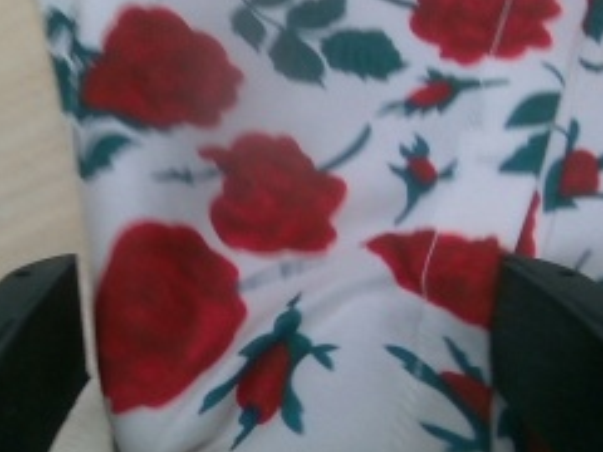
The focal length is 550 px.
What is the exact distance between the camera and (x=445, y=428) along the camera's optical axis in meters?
0.095

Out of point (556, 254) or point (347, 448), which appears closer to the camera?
point (347, 448)

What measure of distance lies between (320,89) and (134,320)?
68 mm

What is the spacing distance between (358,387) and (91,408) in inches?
2.11

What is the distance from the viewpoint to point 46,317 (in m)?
0.075

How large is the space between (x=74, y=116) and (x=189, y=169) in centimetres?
2.9

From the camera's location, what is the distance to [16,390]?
2.56 inches

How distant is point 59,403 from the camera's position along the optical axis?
79 mm

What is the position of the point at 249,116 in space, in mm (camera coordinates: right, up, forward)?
(-11, 23, 118)

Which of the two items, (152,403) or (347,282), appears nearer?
(152,403)

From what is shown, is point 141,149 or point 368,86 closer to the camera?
point 141,149

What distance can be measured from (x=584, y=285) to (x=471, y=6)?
0.266ft

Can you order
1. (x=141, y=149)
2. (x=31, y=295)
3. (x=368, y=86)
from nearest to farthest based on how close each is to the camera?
(x=31, y=295)
(x=141, y=149)
(x=368, y=86)

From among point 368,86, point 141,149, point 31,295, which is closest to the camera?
point 31,295

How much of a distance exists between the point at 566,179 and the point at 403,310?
0.045m

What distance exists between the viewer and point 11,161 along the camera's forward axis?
0.128m

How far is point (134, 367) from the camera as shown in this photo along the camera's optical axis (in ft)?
0.292

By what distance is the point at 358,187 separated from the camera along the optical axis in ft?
0.380

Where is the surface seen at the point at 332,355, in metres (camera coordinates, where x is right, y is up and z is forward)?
(0.005, -0.023, 0.098)

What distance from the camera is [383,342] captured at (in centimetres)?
10.1

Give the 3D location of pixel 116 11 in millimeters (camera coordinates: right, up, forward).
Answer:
(-41, 47, 118)

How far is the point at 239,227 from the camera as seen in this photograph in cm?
10.7

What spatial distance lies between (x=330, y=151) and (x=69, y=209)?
0.202 ft
